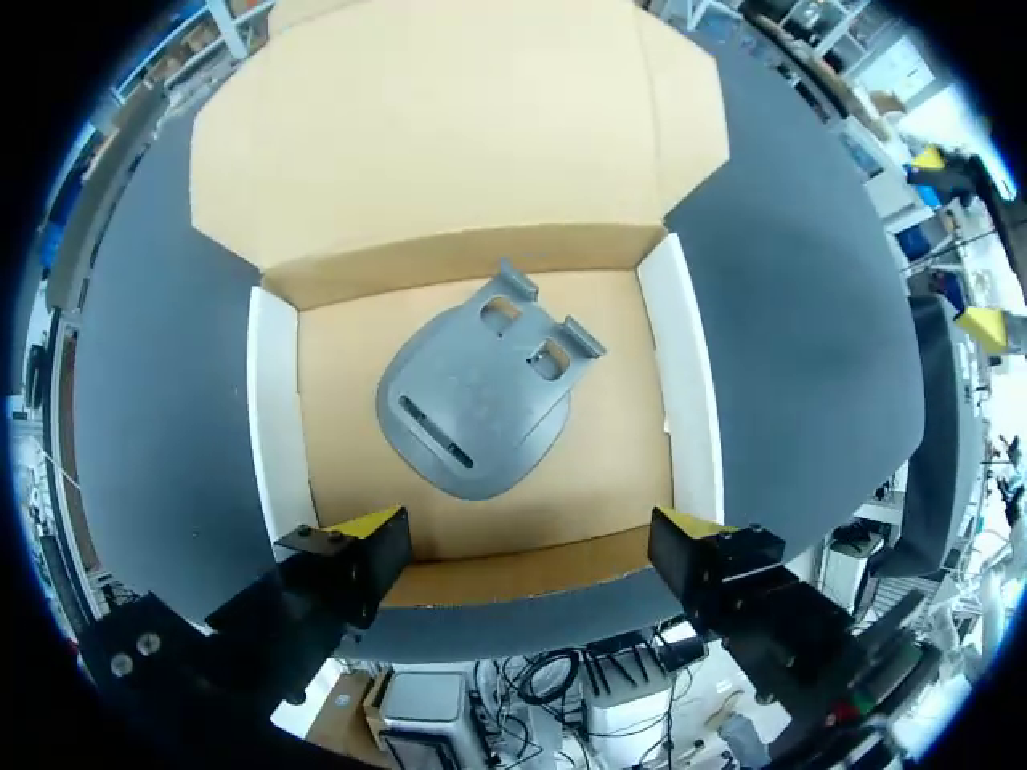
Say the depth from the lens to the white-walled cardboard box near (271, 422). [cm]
About 12.5 centimeters
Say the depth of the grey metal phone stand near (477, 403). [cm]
About 15.2 centimeters
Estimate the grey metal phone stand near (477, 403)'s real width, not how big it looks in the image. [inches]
About 3.4 inches
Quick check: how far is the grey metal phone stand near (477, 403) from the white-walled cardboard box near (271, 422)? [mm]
About 102 millimeters
